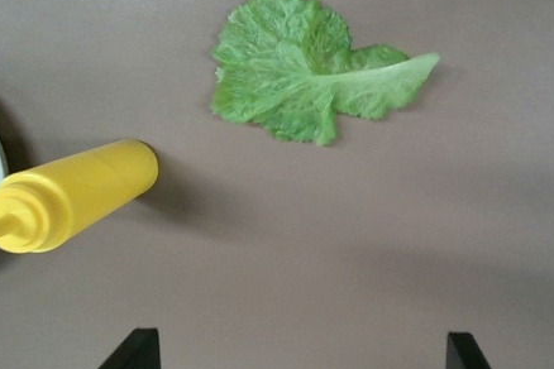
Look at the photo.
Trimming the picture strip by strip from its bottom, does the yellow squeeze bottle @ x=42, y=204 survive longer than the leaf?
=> No.
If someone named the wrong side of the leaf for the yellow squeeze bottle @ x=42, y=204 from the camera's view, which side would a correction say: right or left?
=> Left.
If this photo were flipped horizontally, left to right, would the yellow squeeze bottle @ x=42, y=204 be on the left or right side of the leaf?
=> Right.
